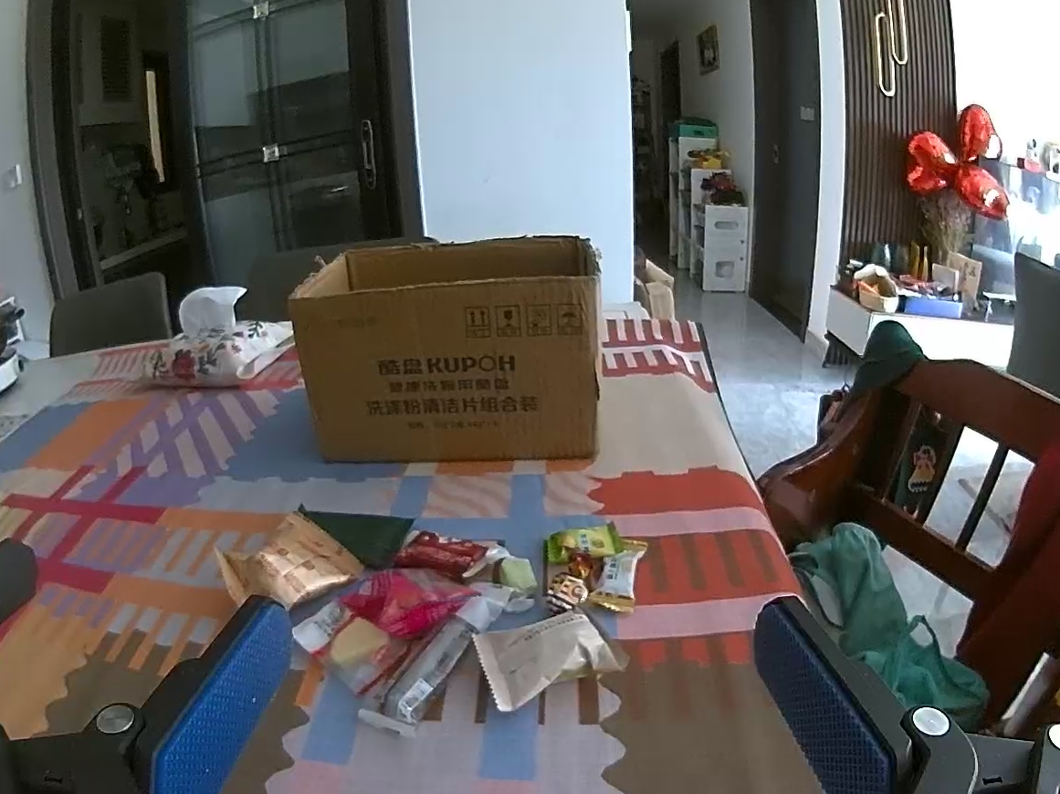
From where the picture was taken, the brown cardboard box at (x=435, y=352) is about 39.7 cm away.
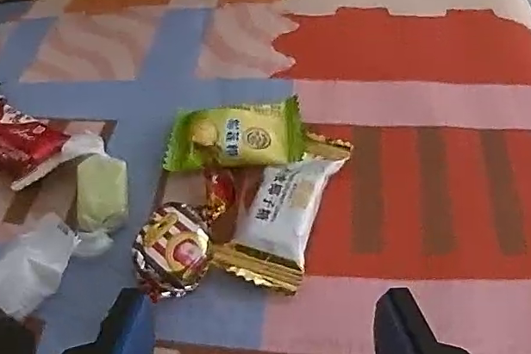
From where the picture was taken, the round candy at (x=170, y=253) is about 14.2 cm away.
